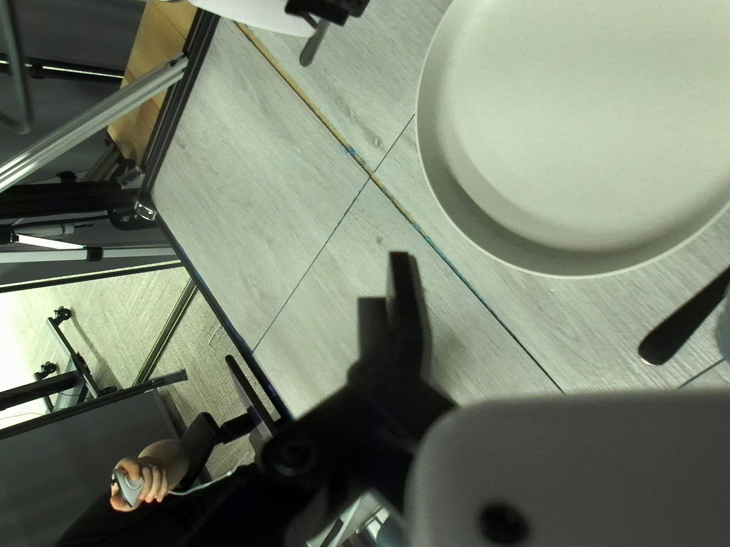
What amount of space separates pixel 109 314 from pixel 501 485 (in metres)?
3.079

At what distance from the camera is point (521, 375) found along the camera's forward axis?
480 mm

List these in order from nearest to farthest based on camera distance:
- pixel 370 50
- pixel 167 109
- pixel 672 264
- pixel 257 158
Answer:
pixel 672 264 < pixel 370 50 < pixel 257 158 < pixel 167 109

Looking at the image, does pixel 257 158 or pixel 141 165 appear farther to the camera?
pixel 141 165

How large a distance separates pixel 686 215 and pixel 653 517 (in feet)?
1.193

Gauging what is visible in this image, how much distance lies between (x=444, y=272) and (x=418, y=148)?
11.5 centimetres

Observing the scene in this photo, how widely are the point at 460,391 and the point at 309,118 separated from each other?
0.319 meters

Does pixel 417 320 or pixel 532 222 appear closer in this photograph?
pixel 417 320

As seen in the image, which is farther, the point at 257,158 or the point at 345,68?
the point at 257,158

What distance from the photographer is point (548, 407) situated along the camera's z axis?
84 mm

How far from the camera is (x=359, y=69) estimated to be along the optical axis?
0.531 m

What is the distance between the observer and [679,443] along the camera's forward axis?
0.079 metres

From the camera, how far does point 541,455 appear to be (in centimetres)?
7.7

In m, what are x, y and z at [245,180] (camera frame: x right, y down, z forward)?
(-0.147, -0.114, 0.665)

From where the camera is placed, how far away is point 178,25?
2.274ft

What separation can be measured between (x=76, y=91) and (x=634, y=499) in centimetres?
95.3

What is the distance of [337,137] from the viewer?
565mm

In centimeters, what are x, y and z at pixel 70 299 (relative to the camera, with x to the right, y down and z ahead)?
(-169.0, 14.9, 309.5)

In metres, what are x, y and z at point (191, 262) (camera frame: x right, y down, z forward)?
(-0.244, -0.016, 0.764)

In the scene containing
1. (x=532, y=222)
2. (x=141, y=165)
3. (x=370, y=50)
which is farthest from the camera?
(x=141, y=165)

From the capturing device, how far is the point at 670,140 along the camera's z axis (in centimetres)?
37.6

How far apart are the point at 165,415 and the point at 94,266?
1.396m

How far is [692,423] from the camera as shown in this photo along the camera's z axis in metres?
0.082
